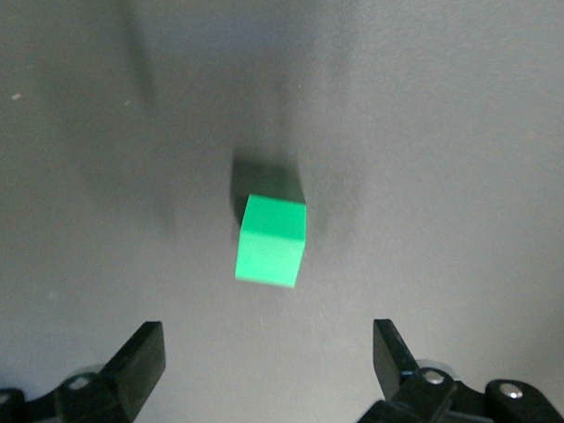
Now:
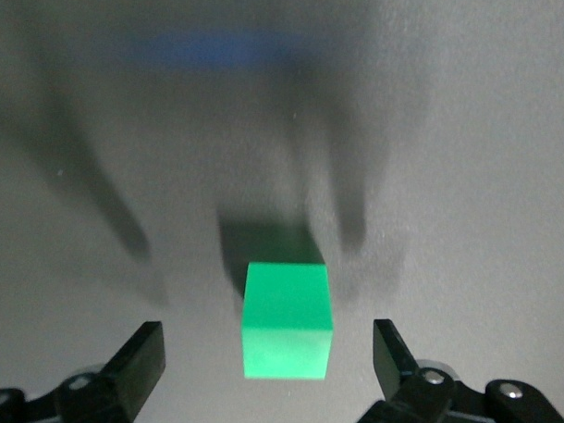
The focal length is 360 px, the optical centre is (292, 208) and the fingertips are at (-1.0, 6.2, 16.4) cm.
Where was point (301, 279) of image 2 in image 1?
[287, 211]
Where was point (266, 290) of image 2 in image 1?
[260, 214]
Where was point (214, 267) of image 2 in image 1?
[222, 197]
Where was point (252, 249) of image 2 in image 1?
[253, 184]
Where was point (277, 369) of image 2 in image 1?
[262, 272]
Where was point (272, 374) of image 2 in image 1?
[255, 276]
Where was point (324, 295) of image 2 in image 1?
[301, 221]
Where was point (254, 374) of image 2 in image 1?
[242, 274]
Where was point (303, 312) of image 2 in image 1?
[284, 227]
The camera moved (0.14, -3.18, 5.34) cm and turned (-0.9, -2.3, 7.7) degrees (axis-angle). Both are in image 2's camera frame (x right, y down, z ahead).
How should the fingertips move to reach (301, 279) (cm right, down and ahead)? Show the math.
In image 1: (287, 211)
Lens distortion: small
Without the rotation = (287, 211) rotated by (0.9, 2.3, -7.7) degrees = (301, 205)
Parallax in y = 205 - 279 = -74 px
Pixels from centre = 205 - 208 = -3 px
Depth = (focal length * move down - pixels from centre * move ahead) / parallax = (360 * (-3.18) - (-3) * 5.34) / (-74) = (-1144.8 - (-16.02)) / (-74) = -1128.78 / (-74) = 15.3 cm
Right of the camera = (x - centre x) * depth / focal length = (301 - 292) * 15.3 / 360 = 0.4 cm
Down from the camera = (y - centre y) * depth / focal length = (279 - 208) * 15.3 / 360 = 3.0 cm
From the fingertips = (right, down, depth) - fingertips = (0.4, 3.0, 15.3) - (-1.0, 6.2, 16.4) = (1.4, -3.2, -1.1) cm
Between the fingers? no
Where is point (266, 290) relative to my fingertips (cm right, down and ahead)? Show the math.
In image 1: (260, 214)
Lens distortion: small
Without the rotation = (260, 214) rotated by (0.9, 2.3, -7.7) degrees = (275, 212)
Parallax in y = 212 - 290 = -78 px
Pixels from centre = 212 - 208 = 4 px
Depth = (focal length * move down - pixels from centre * move ahead) / parallax = (360 * (-3.18) - 4 * 5.34) / (-78) = (-1144.8 - 21.36) / (-78) = -1166.16 / (-78) = 15.0 cm
Right of the camera = (x - centre x) * depth / focal length = (266 - 292) * 15.0 / 360 = -1.1 cm
Down from the camera = (y - centre y) * depth / focal length = (290 - 208) * 15.0 / 360 = 3.4 cm
From the fingertips = (right, down, depth) - fingertips = (-1.1, 3.4, 15.0) - (-1.0, 6.2, 16.4) = (-0.1, -2.8, -1.4) cm
Between the fingers? no
